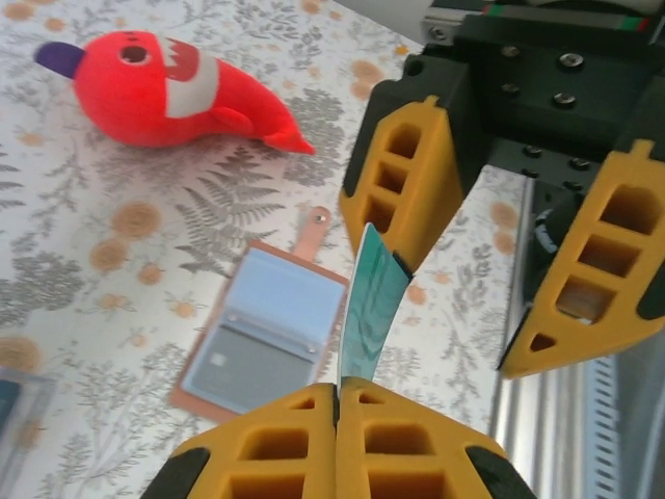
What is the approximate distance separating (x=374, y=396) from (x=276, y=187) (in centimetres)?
36.7

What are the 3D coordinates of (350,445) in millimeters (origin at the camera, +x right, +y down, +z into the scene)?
(4, 30, 63)

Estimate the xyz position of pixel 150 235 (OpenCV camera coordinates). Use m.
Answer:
(-0.162, -0.013, 0.370)

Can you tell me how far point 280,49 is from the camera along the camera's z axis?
0.536 metres

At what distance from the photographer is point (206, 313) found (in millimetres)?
351

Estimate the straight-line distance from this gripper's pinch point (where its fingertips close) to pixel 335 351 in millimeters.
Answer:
278

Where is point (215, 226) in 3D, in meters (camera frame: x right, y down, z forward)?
(-0.108, -0.023, 0.392)

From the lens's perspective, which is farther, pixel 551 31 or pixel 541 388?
pixel 541 388

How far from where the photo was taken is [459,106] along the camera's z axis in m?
0.127

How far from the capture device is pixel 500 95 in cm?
13.1

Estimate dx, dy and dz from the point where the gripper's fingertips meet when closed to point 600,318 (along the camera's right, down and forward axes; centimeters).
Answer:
(6.7, -1.7, 0.9)

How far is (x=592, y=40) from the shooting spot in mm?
104

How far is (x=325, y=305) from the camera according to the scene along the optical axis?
376 mm

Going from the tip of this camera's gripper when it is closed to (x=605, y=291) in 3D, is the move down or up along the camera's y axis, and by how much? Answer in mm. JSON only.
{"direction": "up", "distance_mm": 25}

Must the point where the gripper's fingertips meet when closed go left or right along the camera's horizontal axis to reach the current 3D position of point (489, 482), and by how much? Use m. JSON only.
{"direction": "right", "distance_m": 0.019}

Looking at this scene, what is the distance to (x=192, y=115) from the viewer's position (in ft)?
1.204

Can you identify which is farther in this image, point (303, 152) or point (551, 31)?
point (303, 152)

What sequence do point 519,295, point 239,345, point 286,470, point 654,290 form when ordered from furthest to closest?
point 519,295 > point 239,345 > point 654,290 > point 286,470

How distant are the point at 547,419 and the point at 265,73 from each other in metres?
0.492

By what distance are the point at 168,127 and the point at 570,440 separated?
467mm

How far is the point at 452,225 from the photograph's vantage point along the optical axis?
1.539 feet

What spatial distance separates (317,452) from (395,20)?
709 millimetres

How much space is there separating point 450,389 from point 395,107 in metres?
0.316

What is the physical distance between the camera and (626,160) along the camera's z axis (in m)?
0.095

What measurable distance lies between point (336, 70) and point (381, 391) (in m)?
0.534

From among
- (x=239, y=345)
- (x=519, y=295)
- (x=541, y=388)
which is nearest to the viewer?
(x=239, y=345)

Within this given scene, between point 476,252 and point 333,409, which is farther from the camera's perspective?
point 476,252
